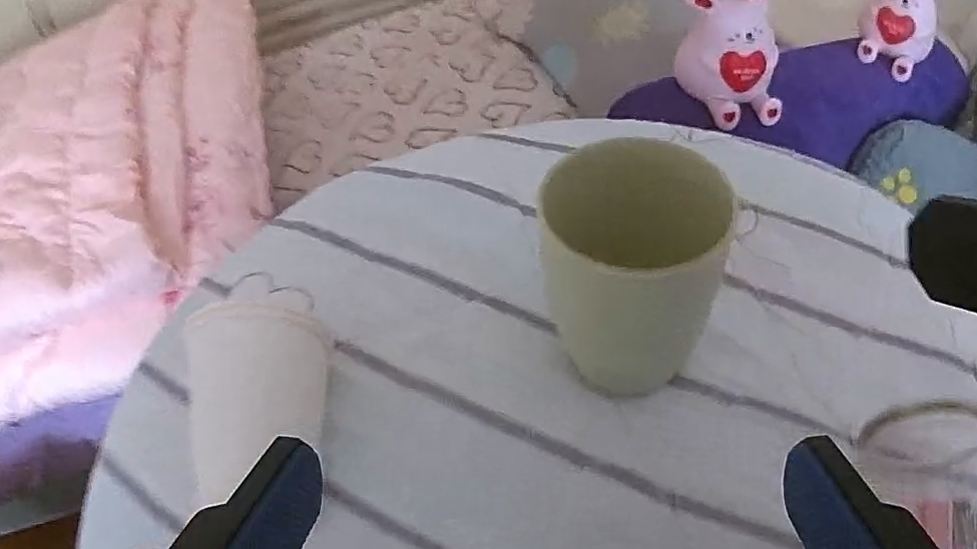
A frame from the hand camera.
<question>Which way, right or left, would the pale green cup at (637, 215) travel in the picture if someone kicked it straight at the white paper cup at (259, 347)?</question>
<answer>Left.</answer>
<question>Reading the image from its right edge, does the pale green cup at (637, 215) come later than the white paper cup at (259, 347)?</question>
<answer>No.</answer>
